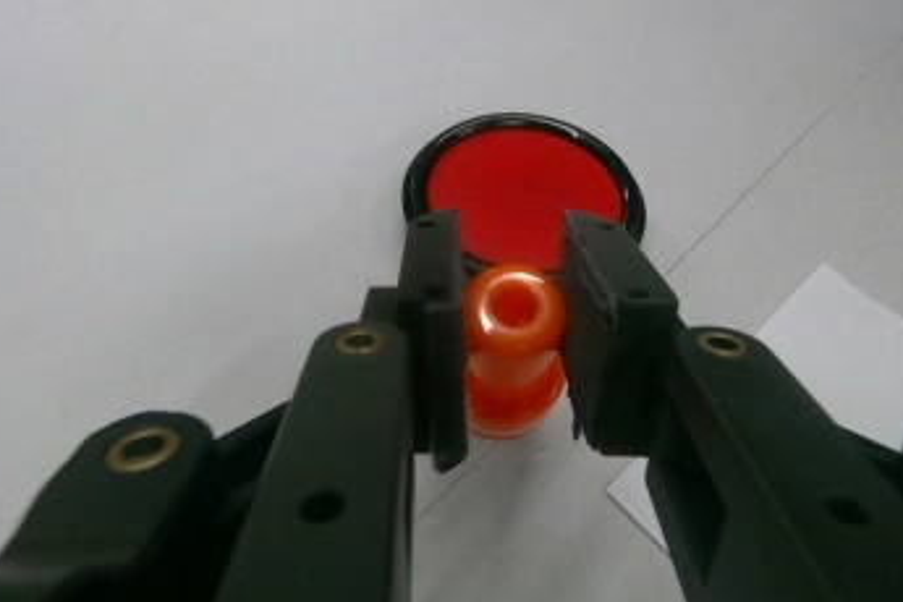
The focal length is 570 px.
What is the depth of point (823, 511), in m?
0.051
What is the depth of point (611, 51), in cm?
22.2
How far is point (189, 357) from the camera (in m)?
0.138
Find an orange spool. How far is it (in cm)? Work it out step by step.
Pixel: (514, 318)
Edge pixels: (515, 265), (515, 435)
Size in the image = 435 - 265 = 170 px
Actual size ≈ 3.3 cm
Depth = focal length * actual size / size in the image = 570 * 3.3 / 170 = 11.1 cm
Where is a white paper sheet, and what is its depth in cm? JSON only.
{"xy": [885, 375], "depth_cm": 15.0}
